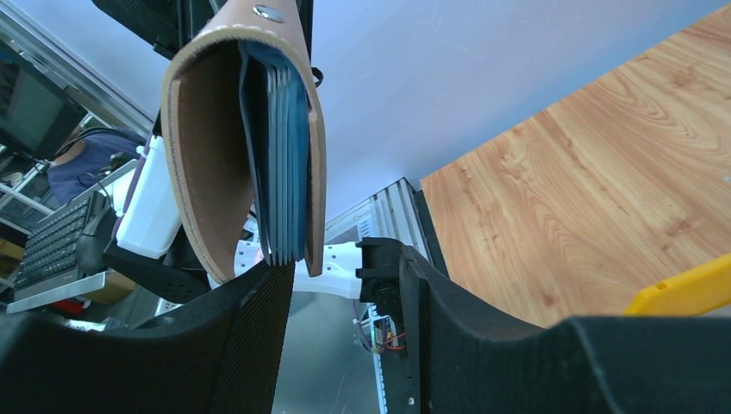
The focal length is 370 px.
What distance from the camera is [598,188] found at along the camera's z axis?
0.518 metres

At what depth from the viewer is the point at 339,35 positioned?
23.71 inches

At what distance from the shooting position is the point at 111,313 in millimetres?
3569

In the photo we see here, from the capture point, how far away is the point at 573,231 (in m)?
0.502

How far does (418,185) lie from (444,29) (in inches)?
12.38

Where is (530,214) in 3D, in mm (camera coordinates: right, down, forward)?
(255, 14, 559)

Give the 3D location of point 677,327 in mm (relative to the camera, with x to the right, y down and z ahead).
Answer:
(29, 11, 33)

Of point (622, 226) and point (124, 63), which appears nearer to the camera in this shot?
point (622, 226)

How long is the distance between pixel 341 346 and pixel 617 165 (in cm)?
50.3

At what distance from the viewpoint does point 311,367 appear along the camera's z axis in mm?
630

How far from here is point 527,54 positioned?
643mm

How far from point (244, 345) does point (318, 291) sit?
411mm

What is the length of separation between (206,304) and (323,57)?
60.1 centimetres

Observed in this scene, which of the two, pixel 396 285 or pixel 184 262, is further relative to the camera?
pixel 396 285

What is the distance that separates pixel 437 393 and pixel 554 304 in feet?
1.486

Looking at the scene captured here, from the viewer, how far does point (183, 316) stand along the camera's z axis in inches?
3.05

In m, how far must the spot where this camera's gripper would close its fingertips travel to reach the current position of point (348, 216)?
0.682

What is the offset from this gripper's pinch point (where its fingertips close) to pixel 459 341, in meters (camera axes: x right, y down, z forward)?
(0.022, 0.003, -0.087)

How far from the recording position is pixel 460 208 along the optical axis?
651mm

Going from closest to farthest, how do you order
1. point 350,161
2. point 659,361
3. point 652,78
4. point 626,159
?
point 659,361, point 626,159, point 652,78, point 350,161

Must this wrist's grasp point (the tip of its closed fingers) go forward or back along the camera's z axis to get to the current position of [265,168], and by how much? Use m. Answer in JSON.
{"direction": "back", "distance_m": 0.059}

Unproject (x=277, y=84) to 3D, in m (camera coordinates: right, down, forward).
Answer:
(-0.018, -0.026, 0.079)

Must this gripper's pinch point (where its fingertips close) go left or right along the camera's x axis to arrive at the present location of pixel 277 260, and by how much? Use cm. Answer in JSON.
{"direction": "left", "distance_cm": 1.8}

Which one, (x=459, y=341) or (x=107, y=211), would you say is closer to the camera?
(x=459, y=341)

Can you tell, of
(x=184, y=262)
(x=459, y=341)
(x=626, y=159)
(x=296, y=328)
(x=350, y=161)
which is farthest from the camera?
(x=350, y=161)

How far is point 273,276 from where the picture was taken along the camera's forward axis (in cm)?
11.3

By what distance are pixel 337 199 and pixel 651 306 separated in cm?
58.8
